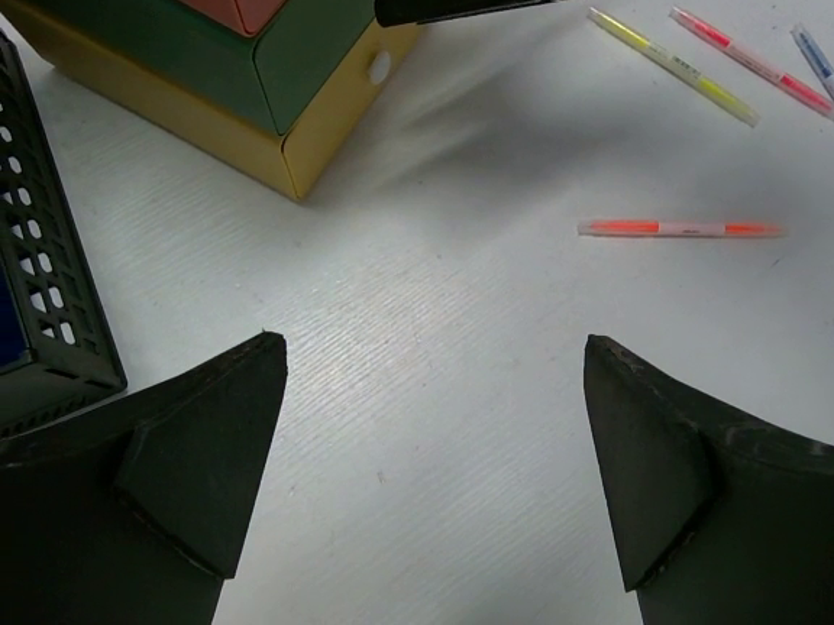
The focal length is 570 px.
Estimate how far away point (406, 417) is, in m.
0.334
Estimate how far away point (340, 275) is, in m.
0.356
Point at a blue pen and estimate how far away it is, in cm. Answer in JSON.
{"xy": [805, 42], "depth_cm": 45.7}
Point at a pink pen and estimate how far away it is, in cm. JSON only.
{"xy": [700, 28], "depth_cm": 44.7}
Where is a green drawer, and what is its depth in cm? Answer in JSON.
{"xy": [265, 75], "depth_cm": 24.8}
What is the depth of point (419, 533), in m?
0.315
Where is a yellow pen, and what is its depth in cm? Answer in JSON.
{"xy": [634, 39], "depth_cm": 43.5}
